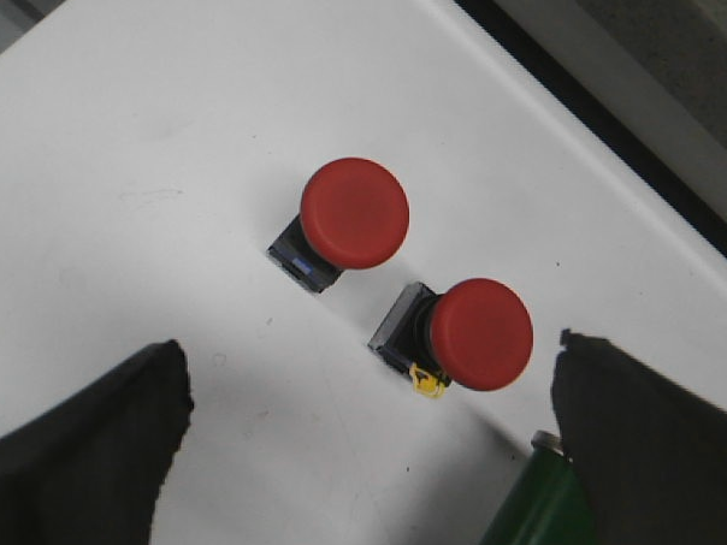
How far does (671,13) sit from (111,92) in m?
0.234

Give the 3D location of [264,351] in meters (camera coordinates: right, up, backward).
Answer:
(-0.043, -0.034, -0.258)

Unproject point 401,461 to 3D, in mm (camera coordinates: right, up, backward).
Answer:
(17, -84, -269)

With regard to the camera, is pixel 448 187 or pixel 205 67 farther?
pixel 448 187

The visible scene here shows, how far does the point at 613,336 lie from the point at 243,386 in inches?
7.49

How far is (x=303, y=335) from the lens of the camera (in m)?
0.264

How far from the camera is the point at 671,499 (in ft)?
0.261

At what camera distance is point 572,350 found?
0.112 metres

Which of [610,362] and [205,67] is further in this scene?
[205,67]

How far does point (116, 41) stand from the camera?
0.256m

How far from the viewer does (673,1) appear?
0.750 feet

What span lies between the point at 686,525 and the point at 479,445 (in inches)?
8.29

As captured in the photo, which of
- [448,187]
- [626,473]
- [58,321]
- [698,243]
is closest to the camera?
[626,473]

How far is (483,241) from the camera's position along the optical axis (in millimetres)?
295

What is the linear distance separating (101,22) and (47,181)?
0.075 metres

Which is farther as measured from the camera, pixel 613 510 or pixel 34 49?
pixel 34 49

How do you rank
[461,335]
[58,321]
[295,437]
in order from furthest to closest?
1. [295,437]
2. [58,321]
3. [461,335]

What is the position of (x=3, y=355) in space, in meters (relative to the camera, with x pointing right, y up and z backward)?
(-0.137, -0.031, -0.231)

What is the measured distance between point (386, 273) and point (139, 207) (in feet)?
0.371

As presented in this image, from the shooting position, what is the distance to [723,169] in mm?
293

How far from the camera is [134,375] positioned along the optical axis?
98mm

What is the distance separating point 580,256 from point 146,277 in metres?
0.214

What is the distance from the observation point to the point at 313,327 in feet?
0.872
